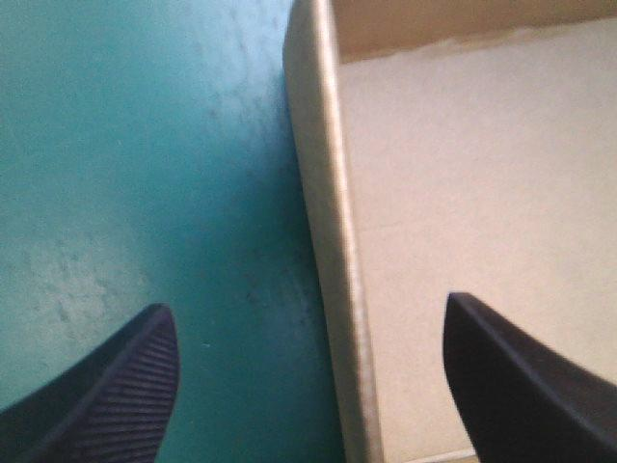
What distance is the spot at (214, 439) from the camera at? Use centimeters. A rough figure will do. 21 cm
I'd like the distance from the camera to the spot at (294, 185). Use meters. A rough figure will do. 0.20 m
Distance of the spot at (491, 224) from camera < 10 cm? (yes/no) no
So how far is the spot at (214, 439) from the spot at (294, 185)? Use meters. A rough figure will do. 0.12 m
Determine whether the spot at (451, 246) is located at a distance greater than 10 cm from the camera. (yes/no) yes
